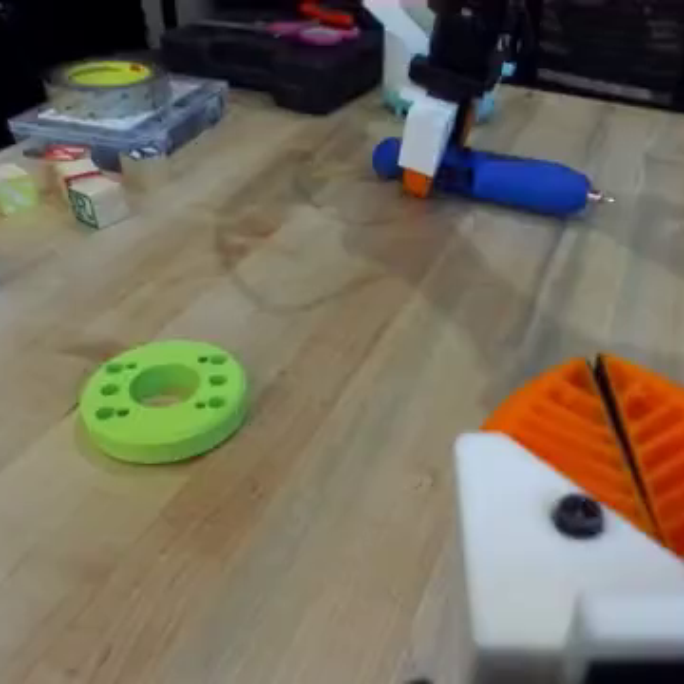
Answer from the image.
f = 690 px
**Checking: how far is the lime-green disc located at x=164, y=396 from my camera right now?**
40.5 centimeters

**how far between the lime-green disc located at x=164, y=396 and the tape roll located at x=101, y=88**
39.5 centimeters

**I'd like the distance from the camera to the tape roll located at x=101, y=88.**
64.9 centimeters

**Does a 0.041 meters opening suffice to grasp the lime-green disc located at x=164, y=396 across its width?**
no

